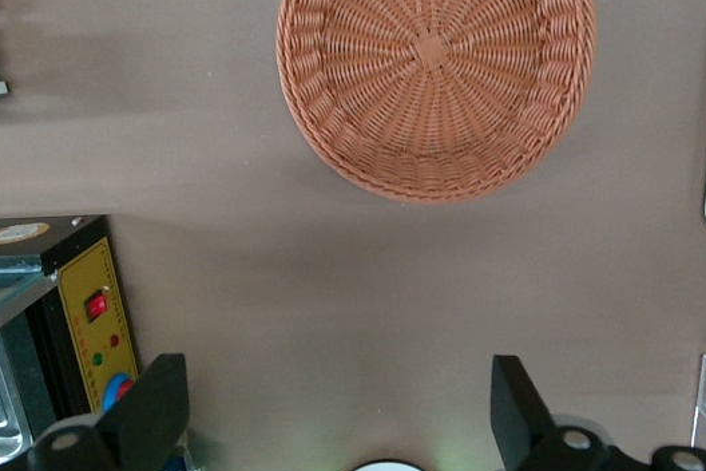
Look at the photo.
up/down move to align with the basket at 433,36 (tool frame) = 15.0 cm up
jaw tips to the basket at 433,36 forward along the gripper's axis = 37.8 cm
